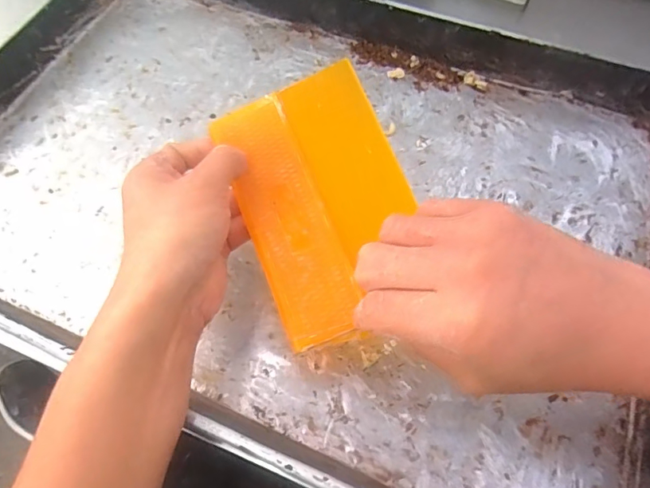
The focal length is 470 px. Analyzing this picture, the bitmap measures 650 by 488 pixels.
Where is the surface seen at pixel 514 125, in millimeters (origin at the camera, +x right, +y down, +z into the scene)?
(173, -109, 438)

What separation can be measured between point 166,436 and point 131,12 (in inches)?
18.35

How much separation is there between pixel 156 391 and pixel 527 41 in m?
0.420

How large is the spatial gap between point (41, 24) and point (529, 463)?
0.562m

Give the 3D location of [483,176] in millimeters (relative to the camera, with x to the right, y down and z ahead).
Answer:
(135, -58, 408)

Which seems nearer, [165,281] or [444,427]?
[165,281]

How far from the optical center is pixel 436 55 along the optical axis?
466mm

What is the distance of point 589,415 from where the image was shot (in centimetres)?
31.6

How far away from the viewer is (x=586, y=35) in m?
0.549

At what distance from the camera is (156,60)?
0.477m

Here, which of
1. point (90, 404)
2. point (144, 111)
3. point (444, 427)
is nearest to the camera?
point (90, 404)

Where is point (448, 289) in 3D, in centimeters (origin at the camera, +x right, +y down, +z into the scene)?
(5.5, 2.1, 21.4)

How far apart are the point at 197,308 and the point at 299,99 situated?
16.1 cm

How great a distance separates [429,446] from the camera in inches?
11.97

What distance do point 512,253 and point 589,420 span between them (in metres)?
0.168

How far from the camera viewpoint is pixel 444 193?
0.401 metres

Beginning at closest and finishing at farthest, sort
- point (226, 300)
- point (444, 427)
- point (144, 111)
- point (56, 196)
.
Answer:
point (444, 427)
point (226, 300)
point (56, 196)
point (144, 111)

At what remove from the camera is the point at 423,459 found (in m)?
0.300

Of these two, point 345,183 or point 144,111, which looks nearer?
point 345,183

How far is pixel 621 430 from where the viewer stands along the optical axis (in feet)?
1.020

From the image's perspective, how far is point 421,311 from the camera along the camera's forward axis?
22.2 cm

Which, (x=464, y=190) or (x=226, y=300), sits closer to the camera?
(x=226, y=300)

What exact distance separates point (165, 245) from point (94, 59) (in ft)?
1.107
